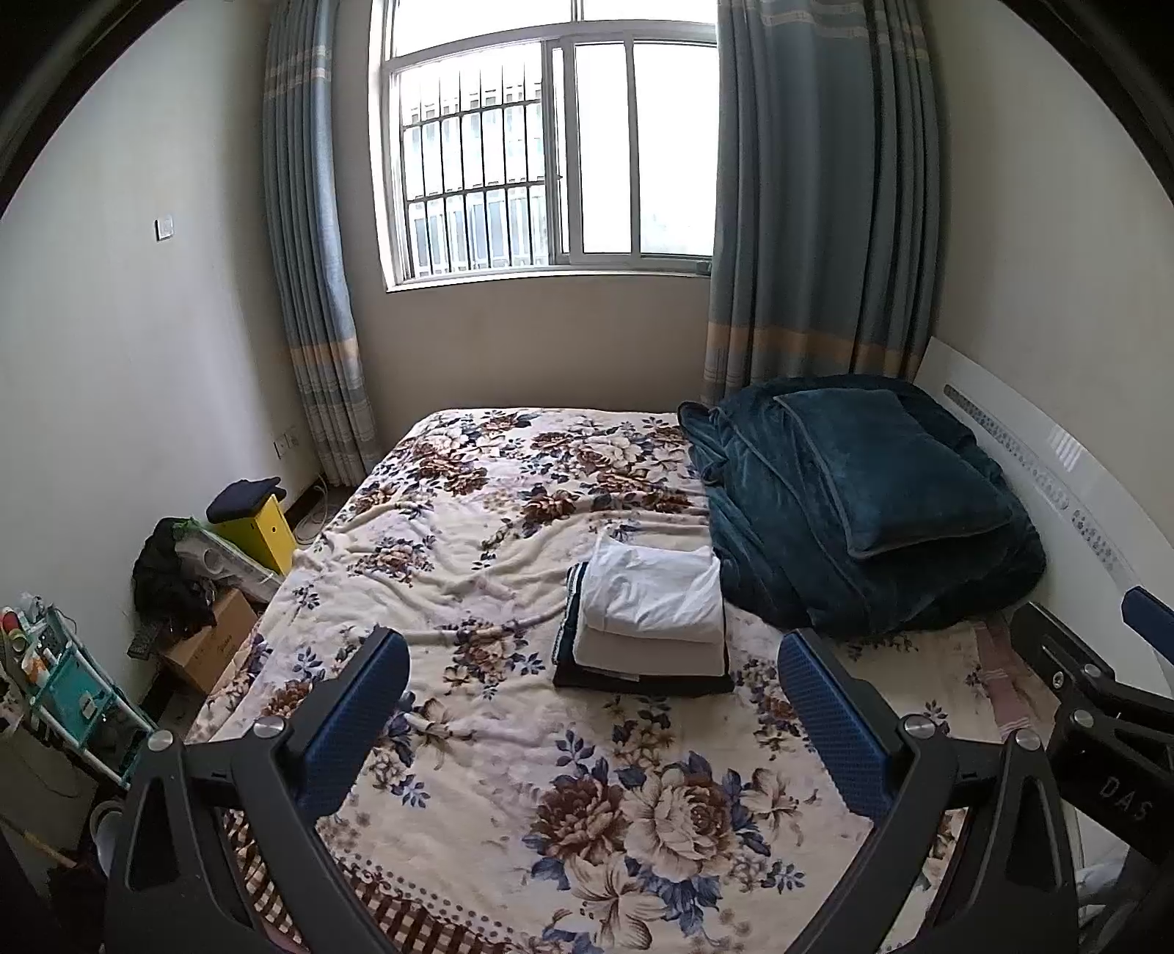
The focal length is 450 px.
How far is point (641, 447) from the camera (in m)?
1.244
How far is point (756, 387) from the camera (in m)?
1.167
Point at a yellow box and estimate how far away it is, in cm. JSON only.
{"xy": [263, 534], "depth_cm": 119.4}
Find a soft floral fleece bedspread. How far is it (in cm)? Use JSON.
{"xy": [515, 813], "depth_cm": 47.7}
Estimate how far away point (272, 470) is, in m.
1.729
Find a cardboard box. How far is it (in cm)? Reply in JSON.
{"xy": [221, 637], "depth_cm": 93.9}
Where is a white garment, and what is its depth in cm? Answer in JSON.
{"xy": [637, 591], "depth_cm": 67.0}
